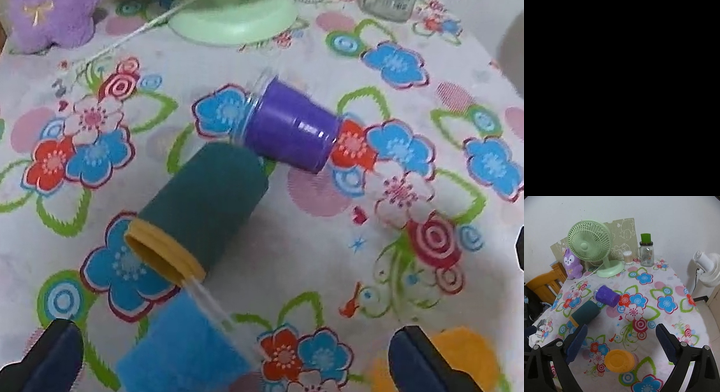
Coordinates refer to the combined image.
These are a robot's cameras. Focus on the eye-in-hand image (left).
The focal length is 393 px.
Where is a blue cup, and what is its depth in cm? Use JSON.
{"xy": [185, 362], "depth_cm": 21.5}
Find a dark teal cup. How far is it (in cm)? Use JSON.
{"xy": [205, 209], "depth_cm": 27.8}
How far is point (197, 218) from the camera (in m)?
0.27
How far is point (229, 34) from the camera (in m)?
0.45
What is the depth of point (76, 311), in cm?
29.4
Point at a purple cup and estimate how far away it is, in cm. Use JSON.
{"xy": [291, 133], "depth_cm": 31.4}
